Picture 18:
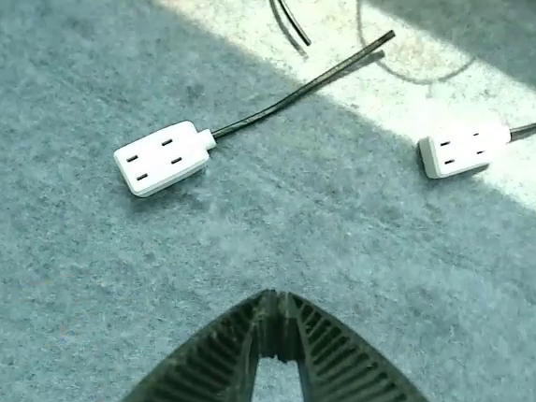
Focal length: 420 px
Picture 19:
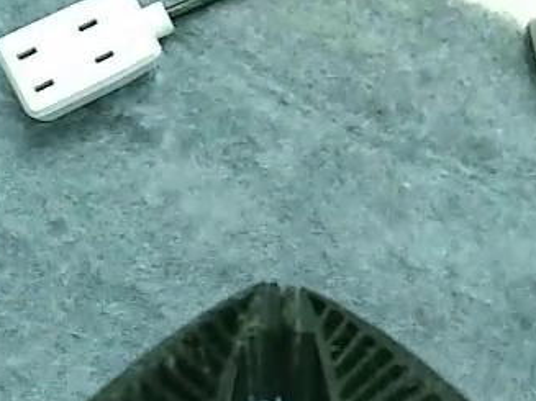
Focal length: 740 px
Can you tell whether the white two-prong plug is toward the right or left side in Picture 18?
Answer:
Left.
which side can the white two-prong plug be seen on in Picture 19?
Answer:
Left.
